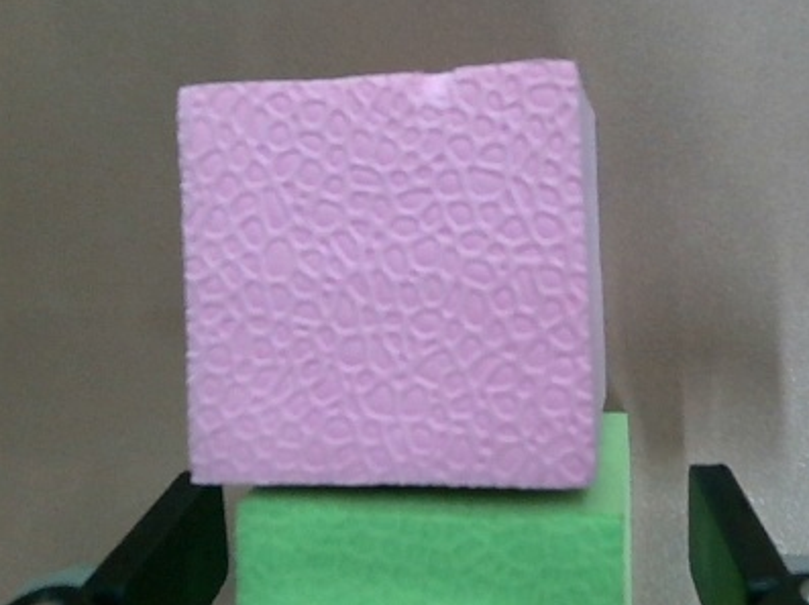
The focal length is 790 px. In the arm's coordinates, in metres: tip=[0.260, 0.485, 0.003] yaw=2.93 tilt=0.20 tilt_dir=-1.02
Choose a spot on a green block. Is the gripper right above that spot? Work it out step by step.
Green block: at (367, 583)
Spot straight below the gripper: (458, 477)
Offset right in the picture ~ -0.005 m
Offset up in the picture ~ 0.000 m
Picture right, in the arm's axes = (cos(yaw), sin(yaw)) = (cos(2.93), sin(2.93)) = (-0.978, 0.210)
Picture up, in the arm's axes = (-sin(yaw), cos(yaw)) = (-0.210, -0.978)
Move = offset right * picture right + offset up * picture up = -0.005 * (-0.978, 0.210) + 0.000 * (-0.210, -0.978) = (0.005, -0.001) m
Goal = tip + move = (0.260, 0.485) + (0.005, -0.001) = (0.265, 0.484) m
Length of the move = sqrt(0.005**2 + (-0.001)**2) = 0.005 m
Lined up (within 0.02 m)? 0.005 < 0.02, so yes
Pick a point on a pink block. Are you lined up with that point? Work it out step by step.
Pink block: at (394, 249)
Spot straight below the gripper: (458, 477)
Offset right in the picture ~ 0.001 m
Offset up in the picture ~ 0.050 m
Picture right, in the arm's axes = (cos(yaw), sin(yaw)) = (cos(2.93), sin(2.93)) = (-0.978, 0.210)
Picture up, in the arm's axes = (-sin(yaw), cos(yaw)) = (-0.210, -0.978)
Move = offset right * picture right + offset up * picture up = 0.001 * (-0.978, 0.210) + 0.050 * (-0.210, -0.978) = (-0.011, -0.049) m
Goal = tip + move = (0.260, 0.485) + (-0.011, -0.049) = (0.249, 0.436) m
Length of the move = sqrt((-0.011)**2 + (-0.049)**2) = 0.050 m
Lined up (within 0.02 m)? 0.050 >= 0.02, so no
